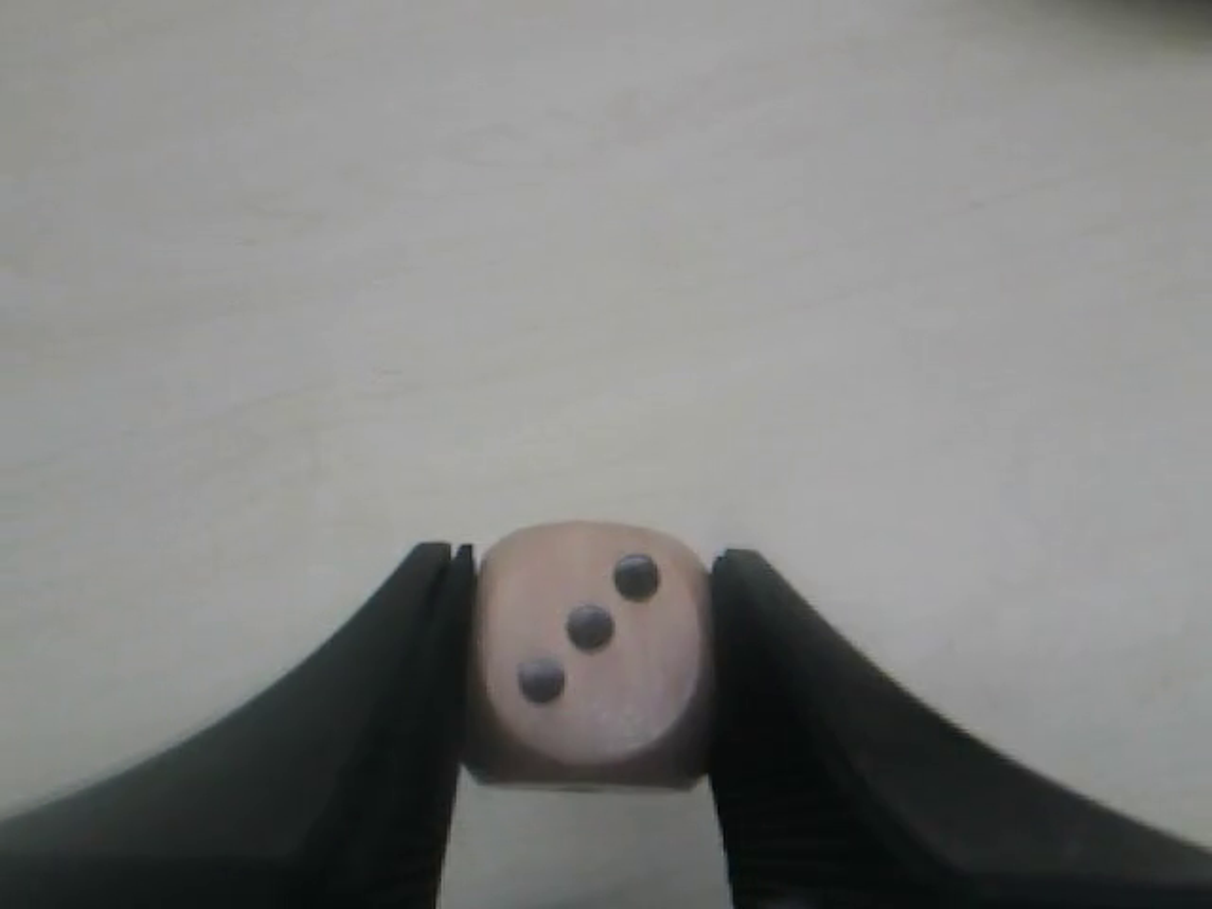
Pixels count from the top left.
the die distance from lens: 10 centimetres
